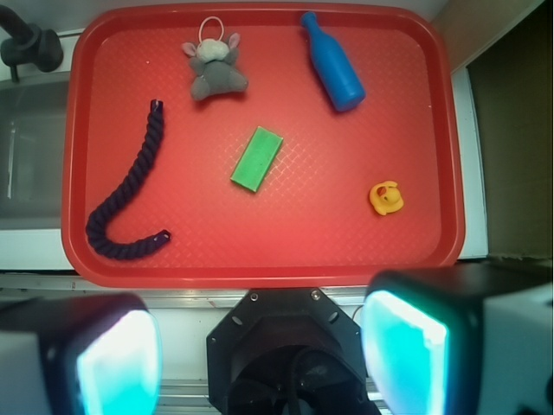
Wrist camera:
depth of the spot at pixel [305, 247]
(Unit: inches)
The depth of the spot at pixel [305, 247] is 11.2 in.
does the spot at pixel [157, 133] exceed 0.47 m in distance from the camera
No
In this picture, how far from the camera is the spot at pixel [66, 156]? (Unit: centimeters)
Looking through the camera, the spot at pixel [66, 156] is about 27.3 cm away.
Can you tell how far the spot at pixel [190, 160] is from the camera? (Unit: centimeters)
The distance between the lens and the spot at pixel [190, 160] is 28.7 cm.
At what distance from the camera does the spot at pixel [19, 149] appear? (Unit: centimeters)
The distance between the lens and the spot at pixel [19, 149] is 29.9 cm.
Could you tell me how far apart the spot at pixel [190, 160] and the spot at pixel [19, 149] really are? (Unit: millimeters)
The distance of the spot at pixel [190, 160] from the spot at pixel [19, 149] is about 203 mm.
